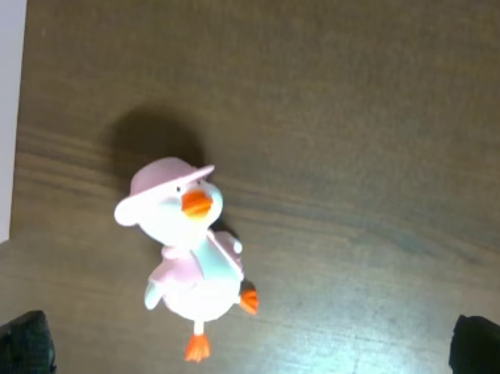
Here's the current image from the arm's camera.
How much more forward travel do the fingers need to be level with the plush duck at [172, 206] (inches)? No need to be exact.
6 inches
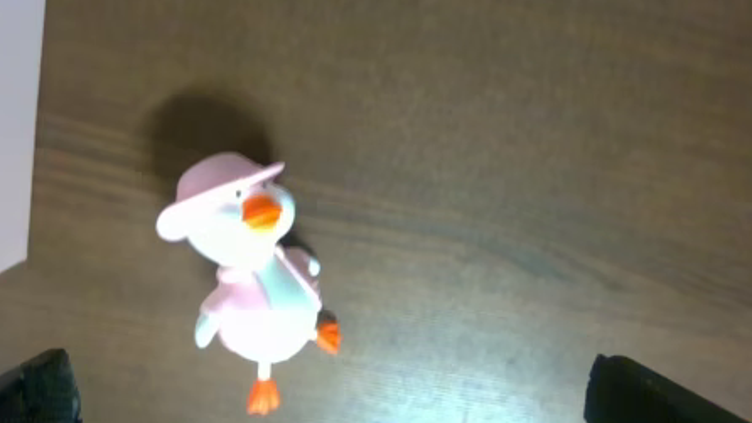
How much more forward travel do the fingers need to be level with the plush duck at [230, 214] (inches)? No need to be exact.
6 inches
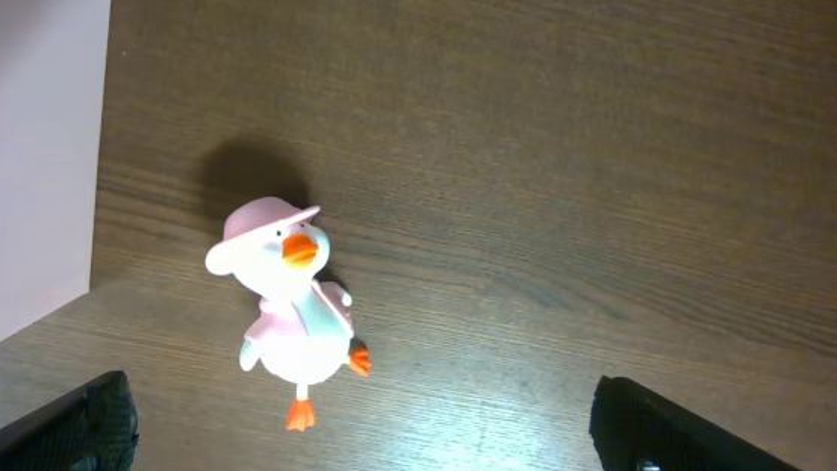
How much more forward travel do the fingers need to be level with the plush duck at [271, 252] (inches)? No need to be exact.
6 inches
